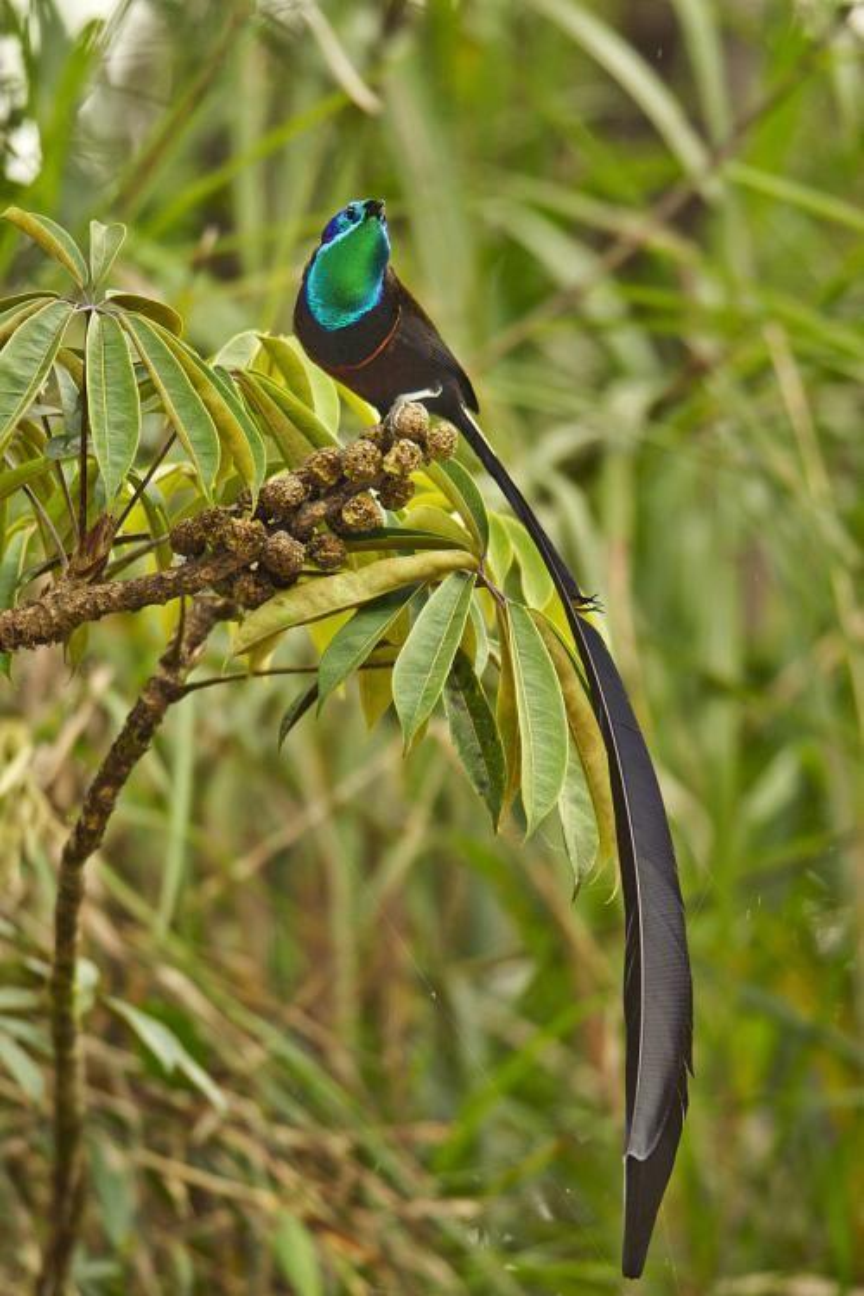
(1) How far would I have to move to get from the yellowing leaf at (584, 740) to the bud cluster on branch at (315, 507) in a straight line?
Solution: 0.25 m
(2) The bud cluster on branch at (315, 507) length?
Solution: 0.19 m
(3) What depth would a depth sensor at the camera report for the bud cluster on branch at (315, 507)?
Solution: 1.59 m
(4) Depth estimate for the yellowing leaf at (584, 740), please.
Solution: 1.66 m
